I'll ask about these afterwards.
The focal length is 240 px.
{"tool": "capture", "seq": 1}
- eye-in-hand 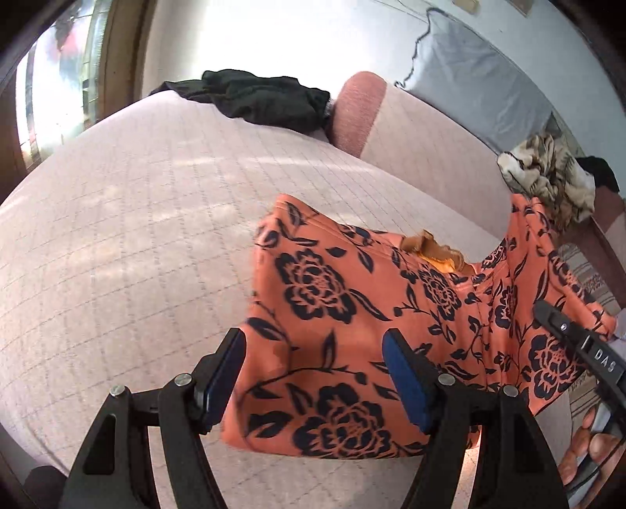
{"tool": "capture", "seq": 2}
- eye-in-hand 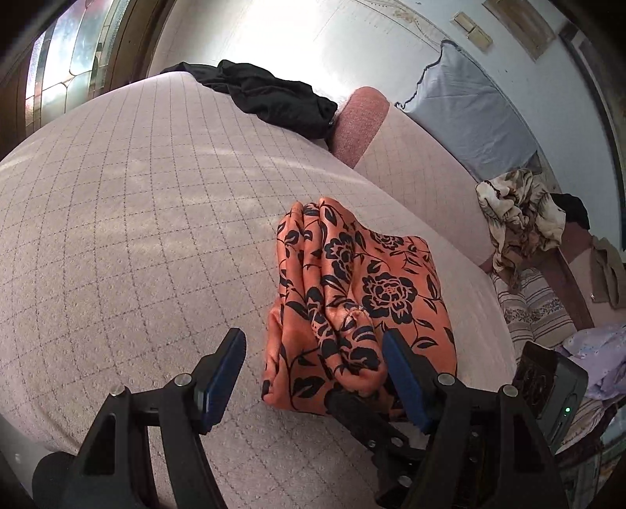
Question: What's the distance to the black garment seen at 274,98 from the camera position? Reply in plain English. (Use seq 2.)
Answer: The black garment seen at 274,98 sits 16.9 inches from the camera.

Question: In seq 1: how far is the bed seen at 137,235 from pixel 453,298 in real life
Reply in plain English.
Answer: The vector from pixel 453,298 to the bed seen at 137,235 has a length of 15.0 inches.

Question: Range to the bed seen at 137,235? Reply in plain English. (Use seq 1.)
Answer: The range from the camera to the bed seen at 137,235 is 7.7 inches.

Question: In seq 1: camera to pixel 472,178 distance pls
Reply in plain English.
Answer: From the look of it, pixel 472,178 is 20.9 inches from the camera.

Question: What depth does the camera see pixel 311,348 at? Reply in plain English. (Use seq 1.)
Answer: The photo places pixel 311,348 at a depth of 6.6 inches.

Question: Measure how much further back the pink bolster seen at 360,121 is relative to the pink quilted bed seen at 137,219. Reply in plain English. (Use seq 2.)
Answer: Compared with the pink quilted bed seen at 137,219, the pink bolster seen at 360,121 is farther from the lens by 14.2 inches.

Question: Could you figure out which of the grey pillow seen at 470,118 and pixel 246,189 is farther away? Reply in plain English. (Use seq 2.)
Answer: Of the pair the grey pillow seen at 470,118 and pixel 246,189, the one farther out is the grey pillow seen at 470,118.

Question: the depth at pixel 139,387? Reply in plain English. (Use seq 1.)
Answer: Pixel 139,387 is at a depth of 4.8 inches.

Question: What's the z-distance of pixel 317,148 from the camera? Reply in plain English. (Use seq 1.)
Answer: The depth of pixel 317,148 is 18.5 inches.

